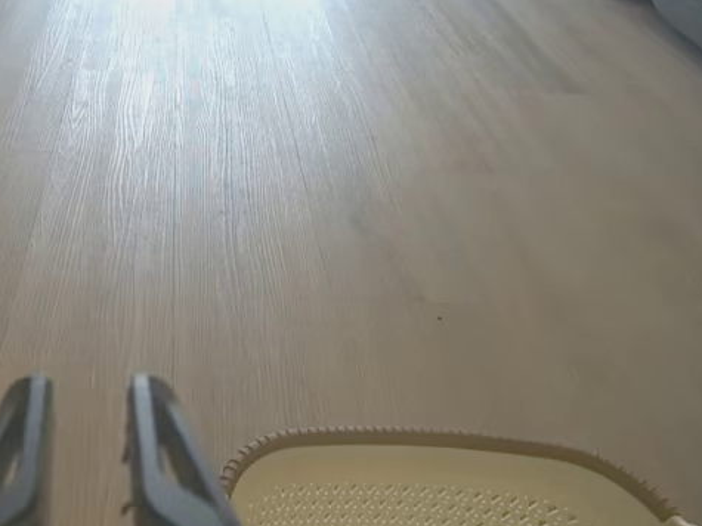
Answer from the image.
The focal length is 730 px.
What's the distance from my viewpoint to the spot at (65, 337)?

73.6 cm.

What's the distance from my viewpoint to the spot at (285, 101)?

128.0 cm.

What's the distance from my viewpoint to the spot at (368, 107)?

130.5 cm.

What's the distance from my viewpoint to the spot at (59, 311)?

76.3 cm.

What's the distance from my viewpoint to the spot at (371, 411)?

75.2 cm.

What's the distance from my viewpoint to the spot at (56, 185)?

95.8 cm.

Find the depth of the spot at (27, 219).

88.4 cm.

